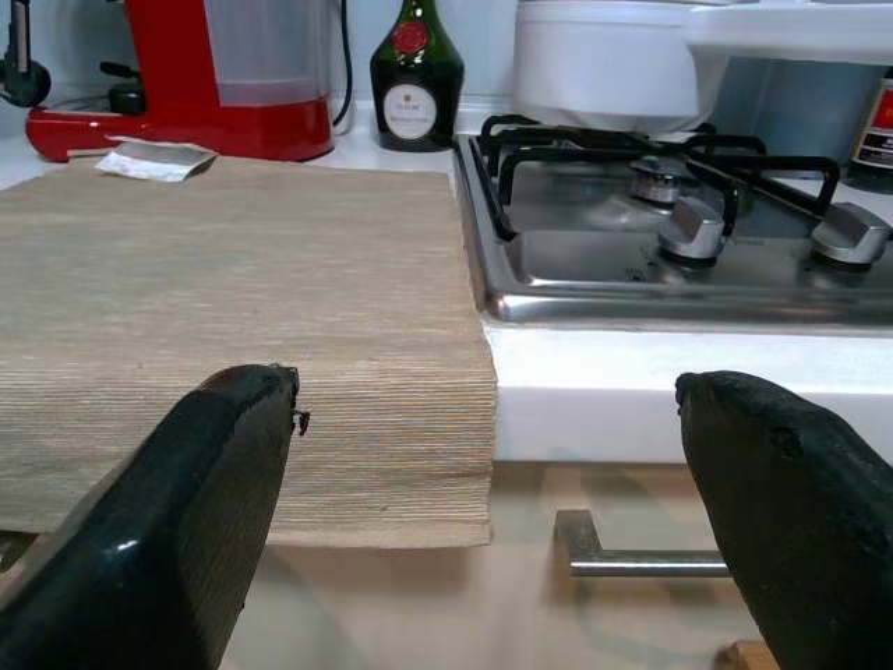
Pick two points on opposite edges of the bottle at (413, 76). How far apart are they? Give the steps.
Real size ≈ 9.7 cm
Edge pixels: (371, 76), (463, 76)
Size in the image = 463 - 371 = 92 px
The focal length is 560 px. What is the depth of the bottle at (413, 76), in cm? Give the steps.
Distance = focal length · real size / size in the image = 560 · 9.7 / 92 = 59.0 cm
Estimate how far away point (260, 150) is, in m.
0.50
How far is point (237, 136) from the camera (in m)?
0.49
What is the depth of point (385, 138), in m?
0.61
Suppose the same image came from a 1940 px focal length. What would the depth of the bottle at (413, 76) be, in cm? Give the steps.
Distance = focal length · real size / size in the image = 1940 · 9.7 / 92 = 204.5 cm
